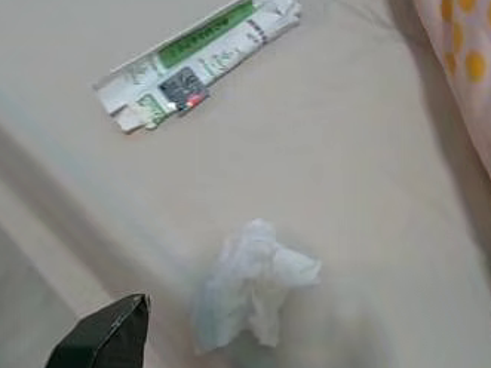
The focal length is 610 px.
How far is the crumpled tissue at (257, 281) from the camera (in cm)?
31.7
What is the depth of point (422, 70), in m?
0.383
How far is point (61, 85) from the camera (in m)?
0.397
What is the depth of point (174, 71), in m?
0.386
